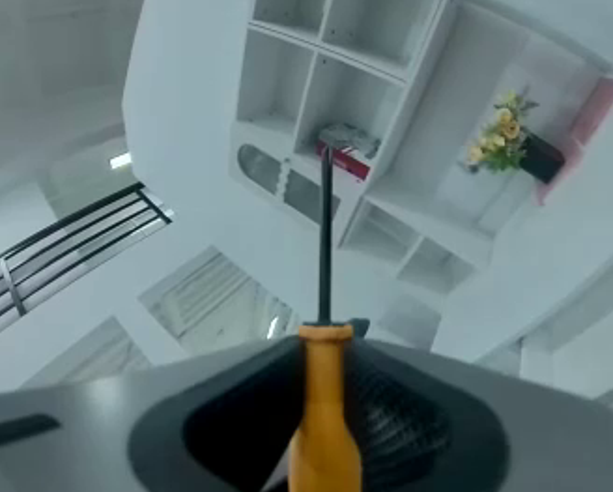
The distance between the lens and the screwdriver at pixel column 322, row 448 is 0.1 meters.
From the viewpoint of this photo, pixel column 120, row 58 is 3.3 meters away.
The distance between the lens and pixel column 309, row 0 is 0.9 meters.
